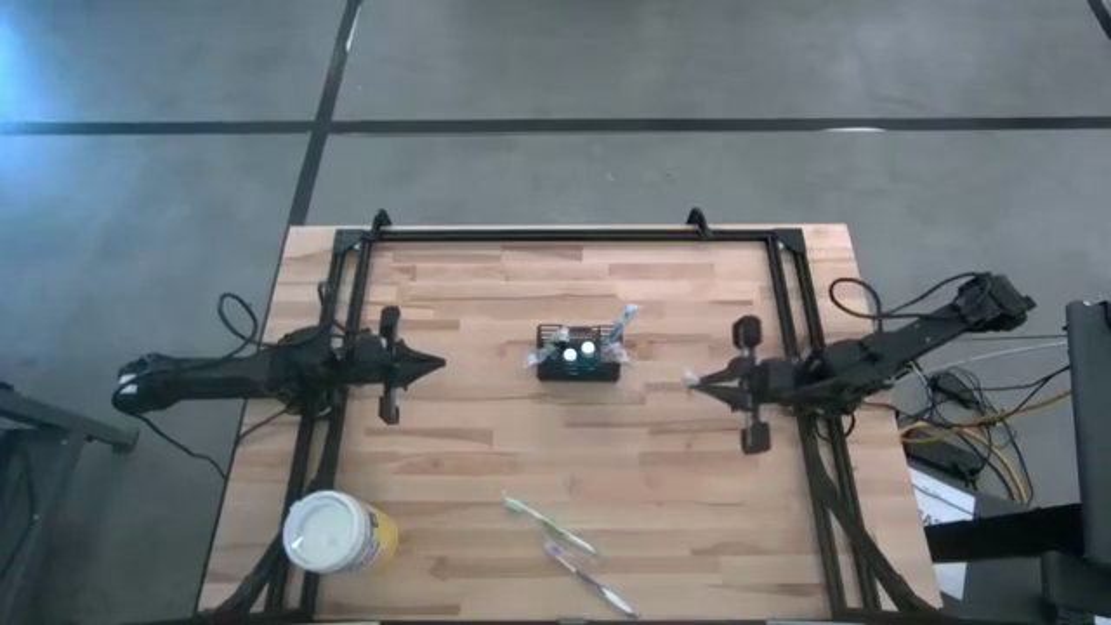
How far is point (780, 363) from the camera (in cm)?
70.4
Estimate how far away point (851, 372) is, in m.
0.678
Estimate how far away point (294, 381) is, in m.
0.820
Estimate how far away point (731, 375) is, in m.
0.762
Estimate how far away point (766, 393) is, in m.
0.745
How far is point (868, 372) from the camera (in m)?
0.678
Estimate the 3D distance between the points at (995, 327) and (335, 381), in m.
0.979
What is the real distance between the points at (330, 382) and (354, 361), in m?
0.052
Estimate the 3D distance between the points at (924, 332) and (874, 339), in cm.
6.7
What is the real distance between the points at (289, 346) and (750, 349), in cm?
65.6
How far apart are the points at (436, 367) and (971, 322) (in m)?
0.775
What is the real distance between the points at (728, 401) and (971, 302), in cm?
36.0
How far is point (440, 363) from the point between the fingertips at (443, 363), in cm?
0.8
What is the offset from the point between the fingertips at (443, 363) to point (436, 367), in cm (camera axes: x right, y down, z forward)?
-0.9, 0.5, -1.0
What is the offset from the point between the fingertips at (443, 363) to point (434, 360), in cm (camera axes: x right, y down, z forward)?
-1.3, -0.6, -0.7
